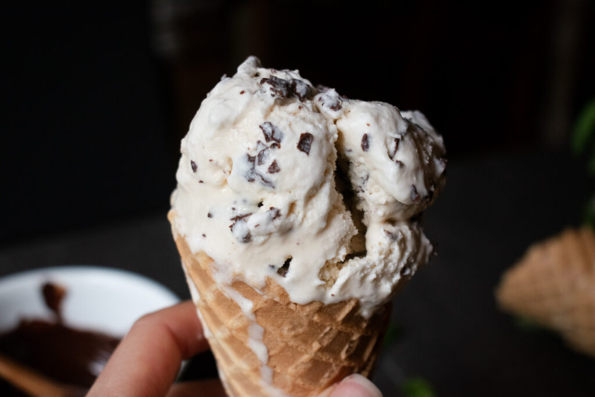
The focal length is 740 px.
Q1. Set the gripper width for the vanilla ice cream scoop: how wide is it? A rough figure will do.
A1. 7 cm.

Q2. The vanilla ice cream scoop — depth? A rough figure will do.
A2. 19 cm.

